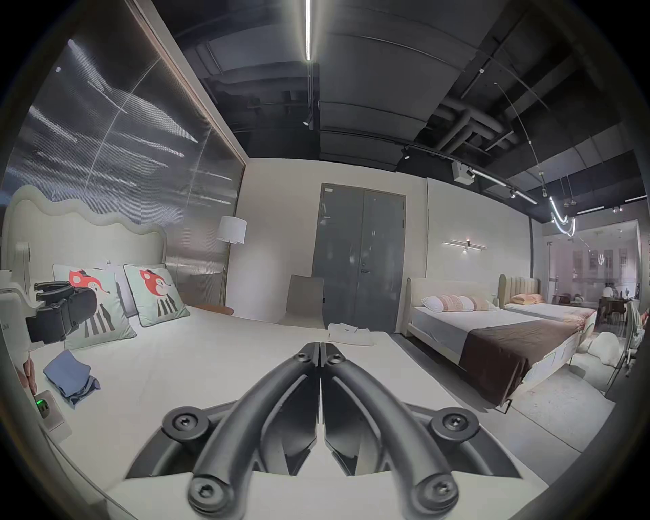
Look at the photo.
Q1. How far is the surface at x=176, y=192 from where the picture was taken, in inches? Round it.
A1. 59

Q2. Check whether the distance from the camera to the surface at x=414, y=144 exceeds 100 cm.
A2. Yes

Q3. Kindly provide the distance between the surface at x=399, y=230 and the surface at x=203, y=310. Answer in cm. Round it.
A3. 294

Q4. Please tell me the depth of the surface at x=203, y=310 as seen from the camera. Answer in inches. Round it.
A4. 51

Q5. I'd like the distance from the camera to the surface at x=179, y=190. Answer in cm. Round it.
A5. 153

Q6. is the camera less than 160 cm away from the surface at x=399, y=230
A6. No

